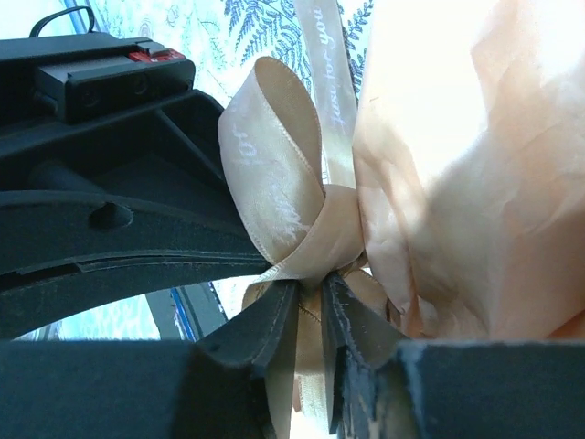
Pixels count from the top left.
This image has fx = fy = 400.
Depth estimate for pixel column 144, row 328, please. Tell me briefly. The depth at pixel column 144, row 328 is 41.6 centimeters.
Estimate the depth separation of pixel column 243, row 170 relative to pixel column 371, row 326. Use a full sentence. The distance from the camera to pixel column 243, row 170 exceeds that to pixel column 371, row 326 by 3.1 centimeters.
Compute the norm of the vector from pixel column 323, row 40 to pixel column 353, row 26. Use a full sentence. The distance from pixel column 323, row 40 to pixel column 353, row 26 is 1.9 centimeters.
